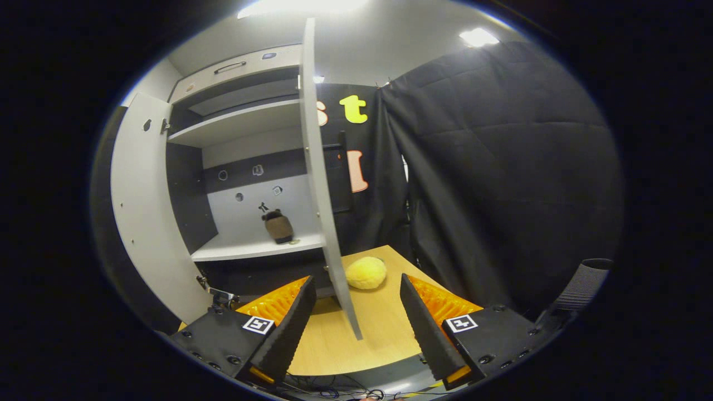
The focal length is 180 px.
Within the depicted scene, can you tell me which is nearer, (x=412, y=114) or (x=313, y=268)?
(x=313, y=268)

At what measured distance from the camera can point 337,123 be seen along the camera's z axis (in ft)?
3.52

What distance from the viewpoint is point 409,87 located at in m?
0.90

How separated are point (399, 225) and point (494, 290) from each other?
2.642 ft

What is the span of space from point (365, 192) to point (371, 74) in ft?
3.95

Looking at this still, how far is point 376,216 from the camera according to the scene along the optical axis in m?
1.28

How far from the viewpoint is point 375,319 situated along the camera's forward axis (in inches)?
18.60

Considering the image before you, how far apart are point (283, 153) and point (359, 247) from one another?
894mm

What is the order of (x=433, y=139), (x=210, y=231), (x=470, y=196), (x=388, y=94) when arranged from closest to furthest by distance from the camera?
(x=210, y=231) → (x=470, y=196) → (x=433, y=139) → (x=388, y=94)

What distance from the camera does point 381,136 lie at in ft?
3.96

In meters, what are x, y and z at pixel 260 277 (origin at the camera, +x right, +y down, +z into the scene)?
(-0.381, 0.327, 0.571)

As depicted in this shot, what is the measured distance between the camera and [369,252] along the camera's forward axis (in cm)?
101.9

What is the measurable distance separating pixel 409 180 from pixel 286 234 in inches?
36.33

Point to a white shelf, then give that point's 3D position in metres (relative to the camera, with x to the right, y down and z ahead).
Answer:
[245, 248], at (-0.339, 0.150, 0.448)

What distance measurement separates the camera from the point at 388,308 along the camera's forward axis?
0.52 metres

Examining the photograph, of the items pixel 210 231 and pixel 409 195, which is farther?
pixel 409 195

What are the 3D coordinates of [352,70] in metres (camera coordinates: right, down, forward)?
(-0.040, -1.301, 1.100)

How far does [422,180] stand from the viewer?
99.4 cm
